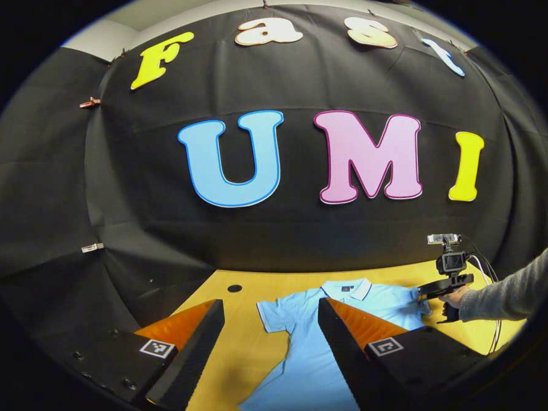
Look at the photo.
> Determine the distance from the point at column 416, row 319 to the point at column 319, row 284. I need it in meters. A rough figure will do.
It's about 0.38 meters.
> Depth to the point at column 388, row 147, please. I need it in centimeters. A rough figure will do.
52 centimeters, roughly.
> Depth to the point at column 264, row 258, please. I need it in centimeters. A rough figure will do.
Estimated at 72 centimeters.
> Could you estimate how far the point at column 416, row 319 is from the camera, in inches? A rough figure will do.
Around 14 inches.
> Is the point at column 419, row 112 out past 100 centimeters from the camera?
No.
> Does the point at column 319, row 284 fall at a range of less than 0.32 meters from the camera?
No.
